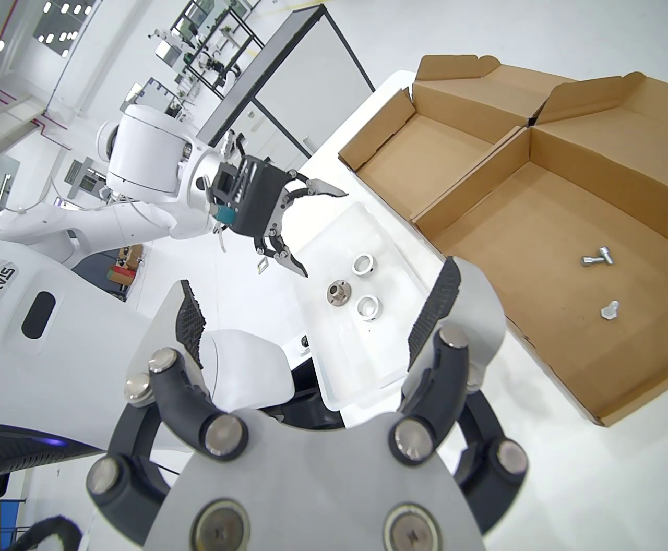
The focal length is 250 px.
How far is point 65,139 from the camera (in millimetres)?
5096

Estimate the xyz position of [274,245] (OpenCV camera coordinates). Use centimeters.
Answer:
(-5.7, -2.7, 32.7)

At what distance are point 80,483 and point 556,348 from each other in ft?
14.379

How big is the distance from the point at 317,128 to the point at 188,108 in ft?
16.890

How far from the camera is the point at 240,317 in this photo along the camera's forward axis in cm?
220.9

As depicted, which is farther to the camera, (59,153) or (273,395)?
(59,153)

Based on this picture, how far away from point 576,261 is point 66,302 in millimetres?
679

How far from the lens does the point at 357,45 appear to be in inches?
103.60

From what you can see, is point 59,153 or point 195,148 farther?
point 59,153

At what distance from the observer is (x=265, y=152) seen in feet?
3.358

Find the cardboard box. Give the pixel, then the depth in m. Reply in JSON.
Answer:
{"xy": [521, 224], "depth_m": 0.350}

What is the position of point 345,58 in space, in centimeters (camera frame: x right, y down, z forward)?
(10.9, -77.1, 89.0)

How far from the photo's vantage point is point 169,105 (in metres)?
5.321

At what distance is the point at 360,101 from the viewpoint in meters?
1.015

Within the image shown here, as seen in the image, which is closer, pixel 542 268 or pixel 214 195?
pixel 214 195

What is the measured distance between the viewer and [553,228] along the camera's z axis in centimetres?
32.0

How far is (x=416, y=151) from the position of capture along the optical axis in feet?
1.777

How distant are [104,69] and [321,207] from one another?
23.090 feet
